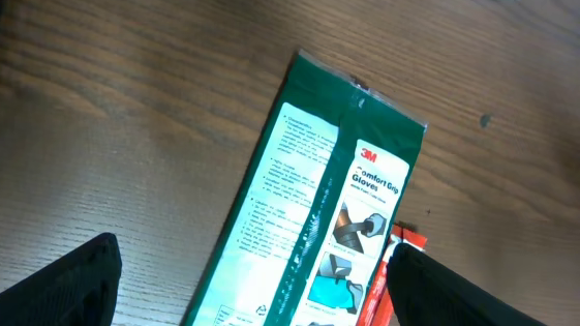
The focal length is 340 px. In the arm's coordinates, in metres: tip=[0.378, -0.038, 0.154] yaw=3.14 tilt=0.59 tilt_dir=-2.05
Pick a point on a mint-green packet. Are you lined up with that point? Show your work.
Mint-green packet: pixel (307, 229)
Going straight down, the gripper lands at: (186, 198)
Error right in the image ≈ 0.090 m
Error up in the image ≈ -0.024 m
Image right, in the arm's axes = (cos(yaw), sin(yaw)) = (cos(3.14), sin(3.14)) = (-1.000, 0.002)
Image up, in the arm's axes = (-sin(yaw), cos(yaw)) = (-0.002, -1.000)
Move = error right * image right + error up * image up = 0.090 * (-1.000, 0.002) + (-0.024) * (-0.002, -1.000) = (-0.090, 0.024) m
Goal = tip + move = (0.378, -0.038) + (-0.090, 0.024) = (0.288, -0.014) m
Distance to move = sqrt((-0.090)^2 + 0.024^2) = 0.093 m
Lined up (within 0.02 m)? 0.093 >= 0.02, so no
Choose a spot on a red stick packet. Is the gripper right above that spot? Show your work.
Red stick packet: pixel (378, 308)
Going straight down, the gripper lands at: (186, 198)
Error right in the image ≈ 0.160 m
Error up in the image ≈ -0.095 m
Image right, in the arm's axes = (cos(yaw), sin(yaw)) = (cos(3.14), sin(3.14)) = (-1.000, 0.002)
Image up, in the arm's axes = (-sin(yaw), cos(yaw)) = (-0.002, -1.000)
Move = error right * image right + error up * image up = 0.160 * (-1.000, 0.002) + (-0.095) * (-0.002, -1.000) = (-0.160, 0.095) m
Goal = tip + move = (0.378, -0.038) + (-0.160, 0.095) = (0.218, 0.057) m
Distance to move = sqrt((-0.160)^2 + 0.095^2) = 0.186 m
Lined up (within 0.02 m)? 0.186 >= 0.02, so no
